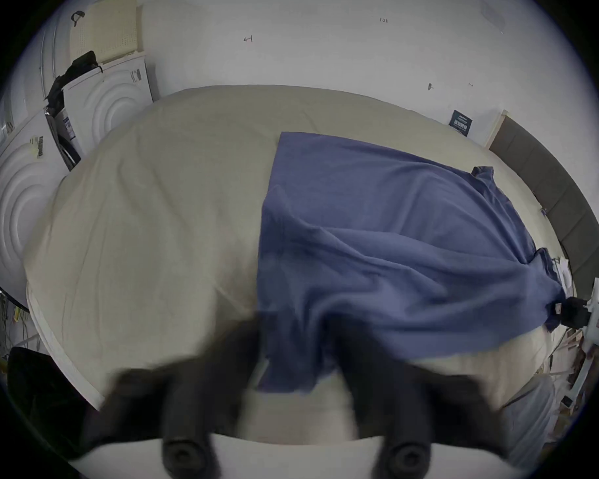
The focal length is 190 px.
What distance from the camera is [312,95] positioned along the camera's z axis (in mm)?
566

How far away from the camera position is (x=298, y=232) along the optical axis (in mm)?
184

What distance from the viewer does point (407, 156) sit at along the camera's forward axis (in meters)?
0.27

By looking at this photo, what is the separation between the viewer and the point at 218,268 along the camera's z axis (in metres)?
0.16

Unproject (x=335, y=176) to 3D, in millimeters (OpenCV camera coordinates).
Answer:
(49, -87, 243)

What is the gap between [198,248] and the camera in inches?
6.55

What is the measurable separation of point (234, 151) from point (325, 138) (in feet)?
0.51

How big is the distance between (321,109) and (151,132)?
1.539 ft

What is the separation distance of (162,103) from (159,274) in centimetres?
93.0

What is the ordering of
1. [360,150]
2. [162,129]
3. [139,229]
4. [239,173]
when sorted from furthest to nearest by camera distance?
1. [162,129]
2. [360,150]
3. [239,173]
4. [139,229]

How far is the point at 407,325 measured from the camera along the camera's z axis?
0.475 feet

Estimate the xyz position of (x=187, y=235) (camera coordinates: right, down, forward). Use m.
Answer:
(-0.117, -0.003, 0.172)

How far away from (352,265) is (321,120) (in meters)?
0.36

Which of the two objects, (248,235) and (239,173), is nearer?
(248,235)

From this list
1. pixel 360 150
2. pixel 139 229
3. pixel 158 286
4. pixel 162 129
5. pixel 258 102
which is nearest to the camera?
pixel 158 286

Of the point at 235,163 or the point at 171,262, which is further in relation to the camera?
the point at 235,163

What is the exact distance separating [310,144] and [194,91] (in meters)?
0.91

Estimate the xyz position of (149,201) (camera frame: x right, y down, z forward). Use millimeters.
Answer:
(-204, -51, 196)

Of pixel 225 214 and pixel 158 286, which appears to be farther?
pixel 225 214

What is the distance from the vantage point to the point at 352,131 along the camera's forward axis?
13.80 inches

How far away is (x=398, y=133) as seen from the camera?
0.40 meters

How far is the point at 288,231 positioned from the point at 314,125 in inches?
11.35

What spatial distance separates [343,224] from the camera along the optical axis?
0.648 ft
